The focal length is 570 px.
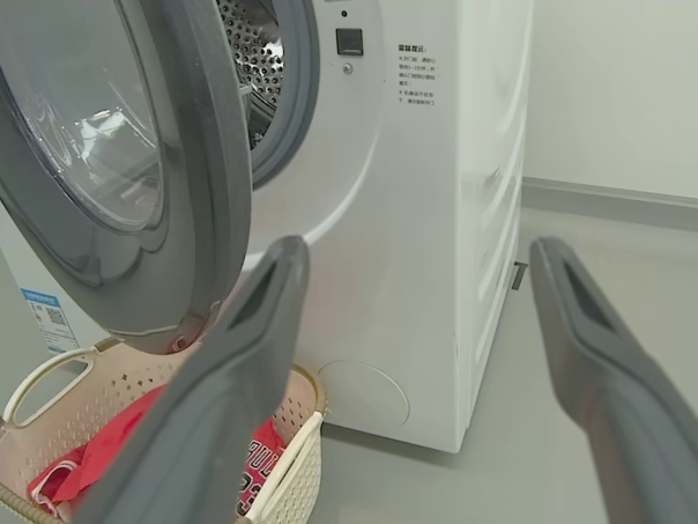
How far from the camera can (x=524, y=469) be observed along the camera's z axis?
2.155ft

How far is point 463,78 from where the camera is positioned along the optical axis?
0.429 metres

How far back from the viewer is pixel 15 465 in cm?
58.6

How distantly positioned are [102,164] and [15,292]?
0.589m

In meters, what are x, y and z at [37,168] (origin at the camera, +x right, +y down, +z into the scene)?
(-0.329, -0.099, 0.622)

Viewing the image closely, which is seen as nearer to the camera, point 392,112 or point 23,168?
point 392,112

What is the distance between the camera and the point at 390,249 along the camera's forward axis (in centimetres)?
52.9

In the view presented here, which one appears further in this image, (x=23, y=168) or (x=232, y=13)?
(x=23, y=168)

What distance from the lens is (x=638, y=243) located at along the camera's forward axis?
1.044 metres

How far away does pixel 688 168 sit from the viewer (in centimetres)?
99.3

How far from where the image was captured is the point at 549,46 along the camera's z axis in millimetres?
1002

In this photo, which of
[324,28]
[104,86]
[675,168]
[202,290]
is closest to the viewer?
[202,290]

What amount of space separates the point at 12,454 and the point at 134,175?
299 millimetres

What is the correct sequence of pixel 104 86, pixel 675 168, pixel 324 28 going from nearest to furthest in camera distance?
pixel 324 28
pixel 104 86
pixel 675 168

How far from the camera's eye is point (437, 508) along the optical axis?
625 mm

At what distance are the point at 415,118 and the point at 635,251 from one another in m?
0.753

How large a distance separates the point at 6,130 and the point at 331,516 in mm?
538

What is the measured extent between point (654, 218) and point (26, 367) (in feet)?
3.801

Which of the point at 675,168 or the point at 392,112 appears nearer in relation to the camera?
the point at 392,112

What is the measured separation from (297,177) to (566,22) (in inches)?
27.45

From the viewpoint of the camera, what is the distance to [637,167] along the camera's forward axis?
40.76 inches

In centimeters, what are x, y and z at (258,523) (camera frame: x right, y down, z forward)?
(-7.5, 21.7, 48.1)

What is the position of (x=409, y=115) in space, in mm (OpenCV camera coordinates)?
(48, -119, 455)
